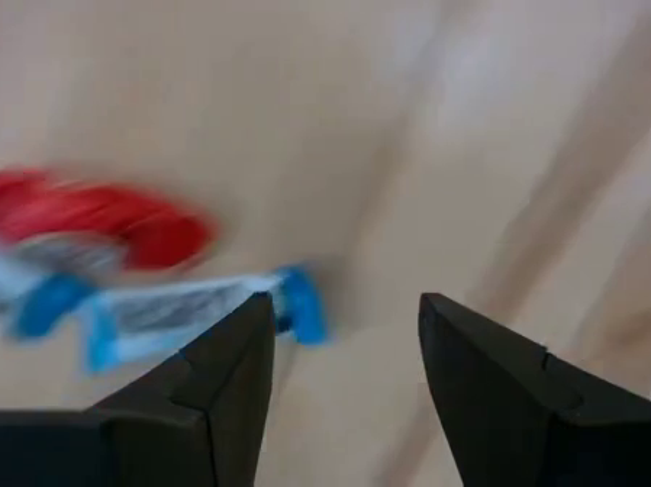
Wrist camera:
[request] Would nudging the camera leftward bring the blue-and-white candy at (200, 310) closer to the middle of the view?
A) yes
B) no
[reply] A
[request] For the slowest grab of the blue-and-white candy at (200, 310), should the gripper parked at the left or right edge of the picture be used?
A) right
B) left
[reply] A
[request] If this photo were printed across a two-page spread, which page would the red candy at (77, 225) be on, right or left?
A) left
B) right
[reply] A
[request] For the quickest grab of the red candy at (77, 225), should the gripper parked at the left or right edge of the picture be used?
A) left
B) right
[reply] A
